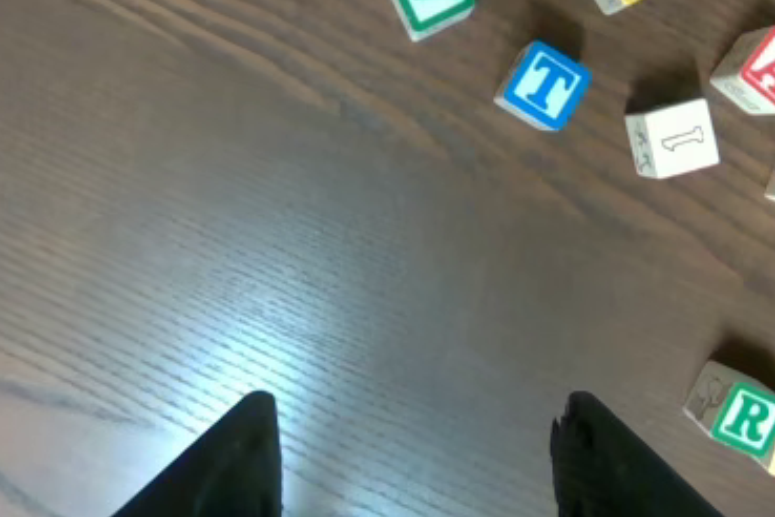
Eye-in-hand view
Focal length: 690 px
When the blue-framed cube located at (545, 85) is dragged toward the photo's centre, which side of it trails, right or left?
right
To centre the blue-framed cube located at (545, 85) by trimming the frame, which side should I trim, right or left?
left
